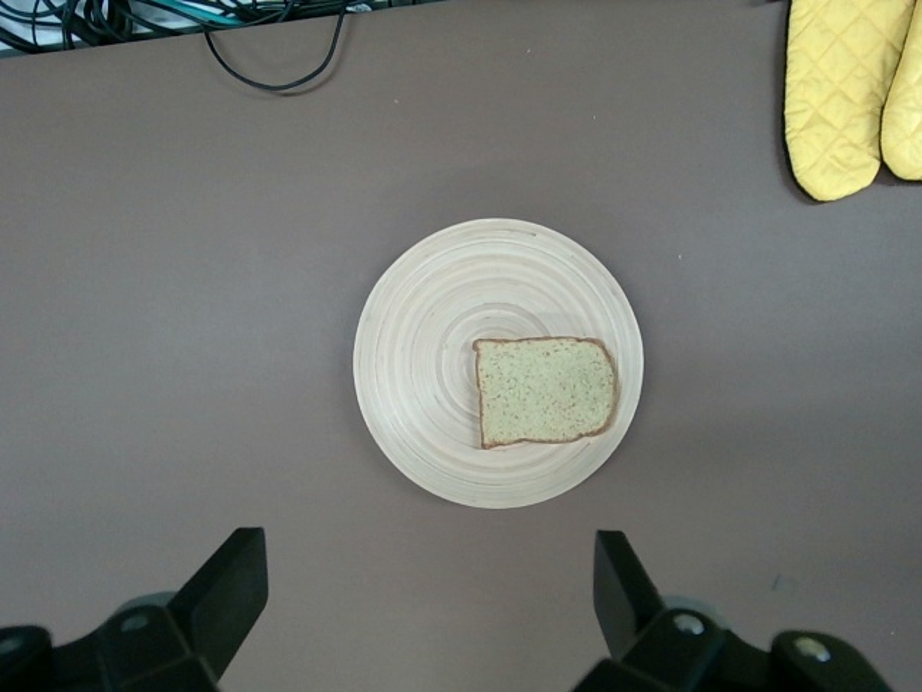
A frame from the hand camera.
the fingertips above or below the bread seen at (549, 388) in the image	below
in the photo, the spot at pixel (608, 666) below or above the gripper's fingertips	below
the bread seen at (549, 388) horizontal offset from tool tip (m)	right 0.097
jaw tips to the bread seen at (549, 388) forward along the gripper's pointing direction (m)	0.419
